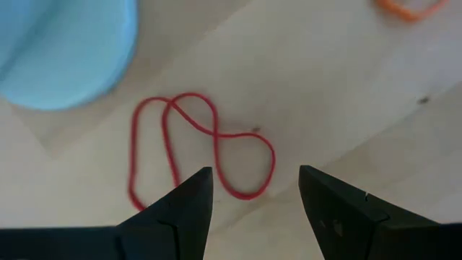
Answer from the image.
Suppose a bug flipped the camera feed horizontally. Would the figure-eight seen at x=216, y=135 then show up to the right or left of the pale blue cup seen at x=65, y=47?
Left.

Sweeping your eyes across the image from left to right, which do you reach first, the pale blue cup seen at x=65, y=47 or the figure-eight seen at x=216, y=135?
The pale blue cup.

